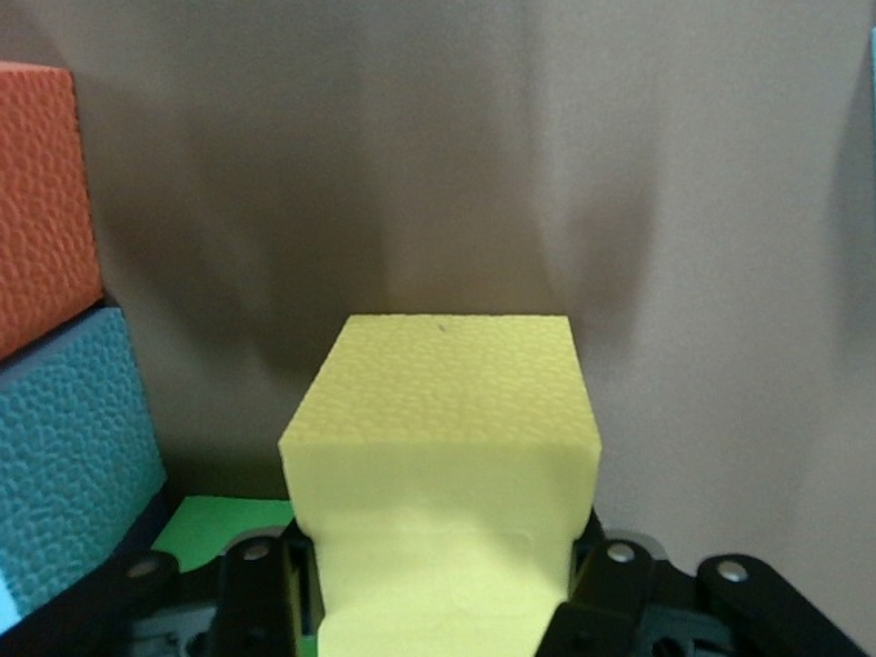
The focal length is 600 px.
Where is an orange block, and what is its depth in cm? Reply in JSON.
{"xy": [46, 268], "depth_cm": 14.3}
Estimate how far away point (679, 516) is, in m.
0.192
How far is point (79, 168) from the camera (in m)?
0.150
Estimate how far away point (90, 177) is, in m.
0.152
